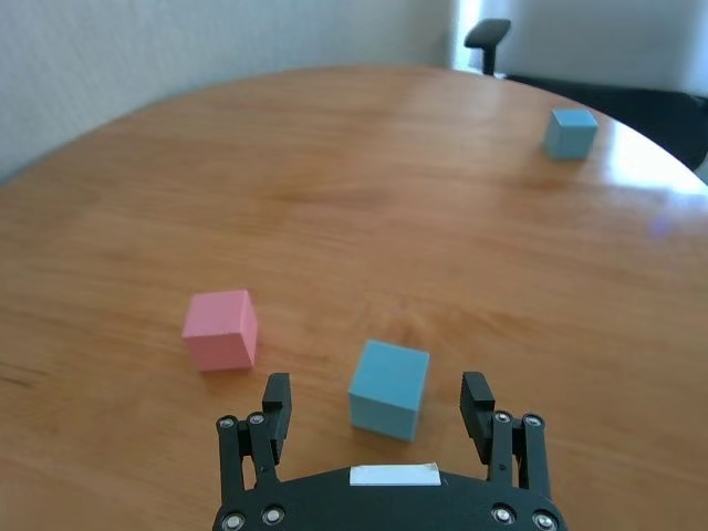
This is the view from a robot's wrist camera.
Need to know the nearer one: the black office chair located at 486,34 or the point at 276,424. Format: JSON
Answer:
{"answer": "point at 276,424"}
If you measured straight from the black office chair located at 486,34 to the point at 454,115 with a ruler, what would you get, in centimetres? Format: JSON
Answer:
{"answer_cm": 85.2}
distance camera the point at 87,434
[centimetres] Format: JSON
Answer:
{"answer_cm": 21.1}
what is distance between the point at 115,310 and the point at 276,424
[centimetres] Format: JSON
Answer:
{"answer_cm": 17.6}
